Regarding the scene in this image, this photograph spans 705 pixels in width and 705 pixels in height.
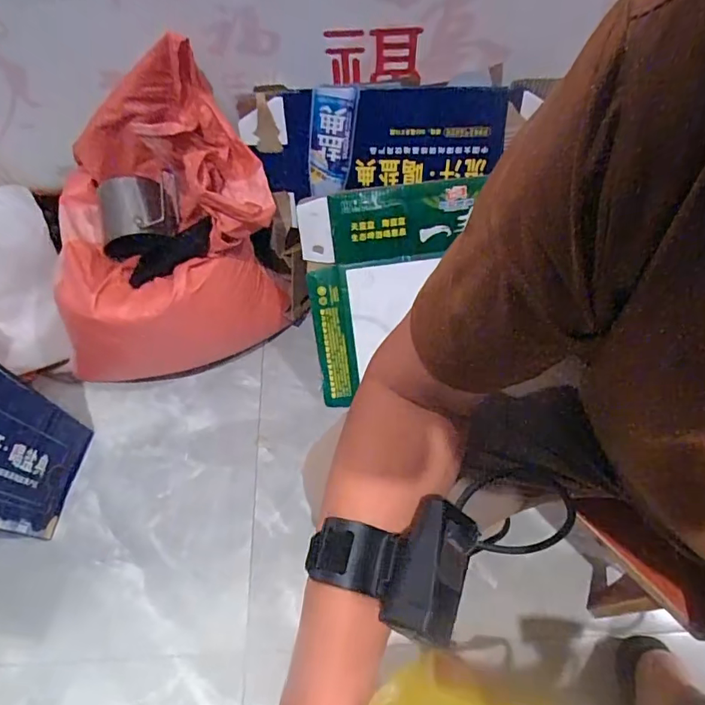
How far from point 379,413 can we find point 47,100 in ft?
2.913

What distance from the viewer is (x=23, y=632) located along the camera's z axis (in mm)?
740

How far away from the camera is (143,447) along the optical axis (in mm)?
886

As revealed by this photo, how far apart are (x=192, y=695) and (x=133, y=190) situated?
2.588 ft

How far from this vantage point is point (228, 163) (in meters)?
0.772

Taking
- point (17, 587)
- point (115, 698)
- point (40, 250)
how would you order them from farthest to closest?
point (40, 250) → point (17, 587) → point (115, 698)

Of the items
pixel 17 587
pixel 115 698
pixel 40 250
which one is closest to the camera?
pixel 115 698

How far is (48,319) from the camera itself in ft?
3.045

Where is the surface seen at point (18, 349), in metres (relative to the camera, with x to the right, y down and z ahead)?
(-0.631, -0.005, 0.901)

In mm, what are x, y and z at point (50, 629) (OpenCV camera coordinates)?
(-469, 431, 739)

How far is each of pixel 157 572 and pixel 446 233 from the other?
2.434 ft

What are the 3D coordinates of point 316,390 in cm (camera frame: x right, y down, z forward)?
(-7.1, 7.5, 93.4)

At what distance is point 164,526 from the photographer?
80.3 cm

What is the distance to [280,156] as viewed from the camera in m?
0.799

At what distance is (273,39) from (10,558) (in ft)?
3.130

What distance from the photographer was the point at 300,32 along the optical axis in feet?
2.670

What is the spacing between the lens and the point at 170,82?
0.718m

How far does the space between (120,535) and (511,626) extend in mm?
644

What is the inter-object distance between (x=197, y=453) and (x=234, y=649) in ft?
1.068

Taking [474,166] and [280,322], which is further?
[280,322]

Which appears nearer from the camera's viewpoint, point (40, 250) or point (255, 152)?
point (255, 152)

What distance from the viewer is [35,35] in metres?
0.734
